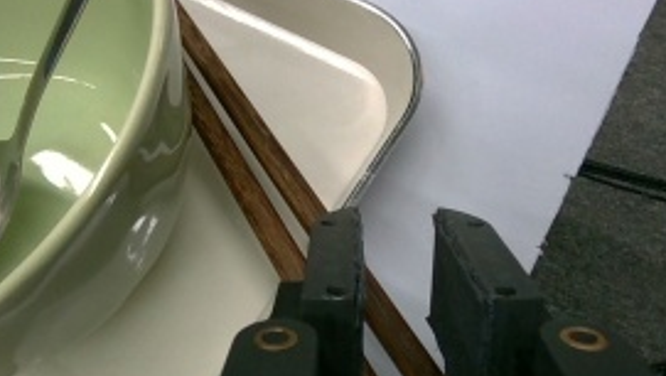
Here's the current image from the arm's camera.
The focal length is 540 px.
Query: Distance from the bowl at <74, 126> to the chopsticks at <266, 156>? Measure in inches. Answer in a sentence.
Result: The segment joining the chopsticks at <266, 156> and the bowl at <74, 126> has a length of 2.3 inches.
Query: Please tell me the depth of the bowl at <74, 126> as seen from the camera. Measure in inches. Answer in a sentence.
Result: The bowl at <74, 126> is at a depth of 5.8 inches.
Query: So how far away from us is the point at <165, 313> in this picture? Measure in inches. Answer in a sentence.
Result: Measured from the camera, the point at <165, 313> is 5.3 inches away.
